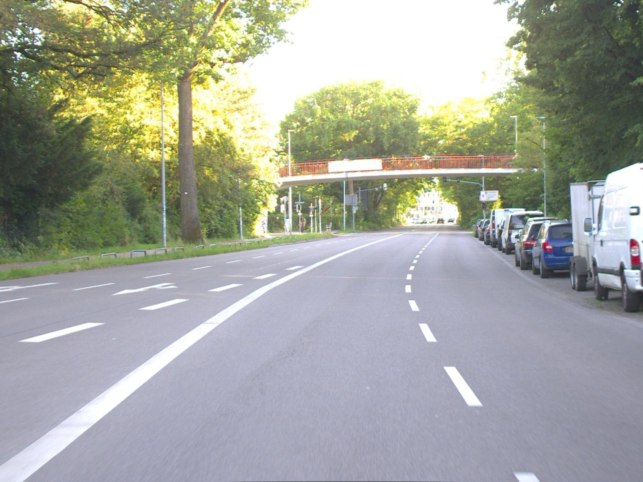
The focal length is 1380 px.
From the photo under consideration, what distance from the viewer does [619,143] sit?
39545 mm

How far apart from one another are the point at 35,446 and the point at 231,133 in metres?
69.3

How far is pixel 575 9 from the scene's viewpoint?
38896 millimetres

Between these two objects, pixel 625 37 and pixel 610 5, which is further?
pixel 625 37

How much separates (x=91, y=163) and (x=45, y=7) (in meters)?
11.5

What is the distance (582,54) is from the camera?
39.8 m

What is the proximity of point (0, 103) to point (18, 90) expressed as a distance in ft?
6.90

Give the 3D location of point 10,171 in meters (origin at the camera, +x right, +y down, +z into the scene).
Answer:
(-10.92, -2.42, 48.37)

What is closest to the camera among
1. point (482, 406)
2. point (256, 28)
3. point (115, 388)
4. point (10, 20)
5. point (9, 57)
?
point (482, 406)

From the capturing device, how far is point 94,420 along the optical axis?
1041 centimetres

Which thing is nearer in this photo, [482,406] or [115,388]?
[482,406]

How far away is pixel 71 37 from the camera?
145 ft

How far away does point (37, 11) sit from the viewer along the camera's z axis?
1554 inches

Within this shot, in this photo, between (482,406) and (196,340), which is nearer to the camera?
(482,406)

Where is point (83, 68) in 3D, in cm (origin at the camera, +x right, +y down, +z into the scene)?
(-762, -550, 4418)

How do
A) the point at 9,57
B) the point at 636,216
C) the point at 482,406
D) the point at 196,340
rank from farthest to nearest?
the point at 9,57 > the point at 636,216 > the point at 196,340 > the point at 482,406

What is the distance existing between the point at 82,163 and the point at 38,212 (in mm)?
2888

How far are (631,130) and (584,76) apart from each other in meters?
2.03

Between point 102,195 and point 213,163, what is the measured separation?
1999 centimetres

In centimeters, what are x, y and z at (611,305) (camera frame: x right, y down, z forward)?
(539, 118, 2552)

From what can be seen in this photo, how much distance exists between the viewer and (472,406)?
37.0 ft

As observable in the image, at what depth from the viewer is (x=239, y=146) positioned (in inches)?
3083

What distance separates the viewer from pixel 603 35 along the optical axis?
39.0 metres
